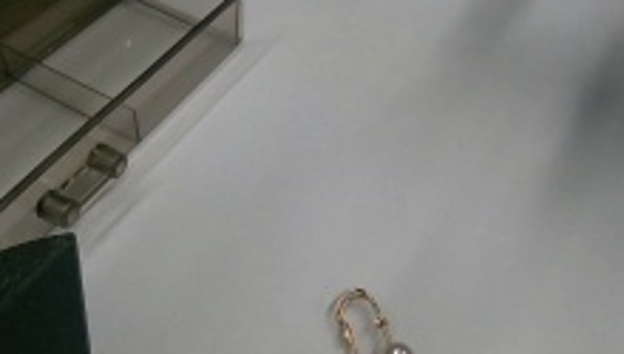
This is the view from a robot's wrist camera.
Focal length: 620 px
<question>Check which of the surface at (x=418, y=117) and the surface at (x=477, y=1) is farther from the camera.
a. the surface at (x=418, y=117) b. the surface at (x=477, y=1)</question>
<answer>b.</answer>
<question>Check which of the surface at (x=602, y=41) and the surface at (x=412, y=191) is farther from the camera.
a. the surface at (x=602, y=41) b. the surface at (x=412, y=191)</question>
<answer>a.</answer>
